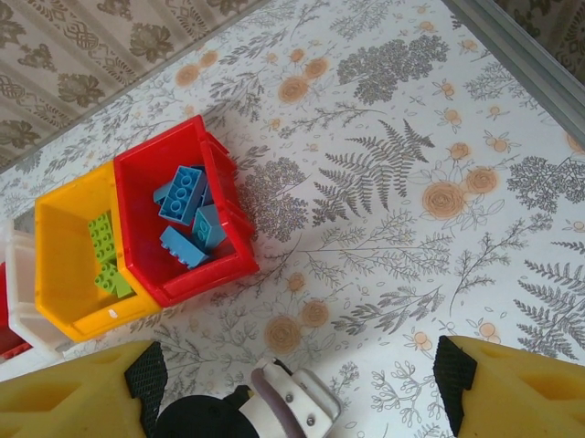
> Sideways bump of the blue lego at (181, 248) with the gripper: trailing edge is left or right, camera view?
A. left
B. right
B. right
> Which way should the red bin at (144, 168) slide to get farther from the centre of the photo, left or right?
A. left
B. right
A. left
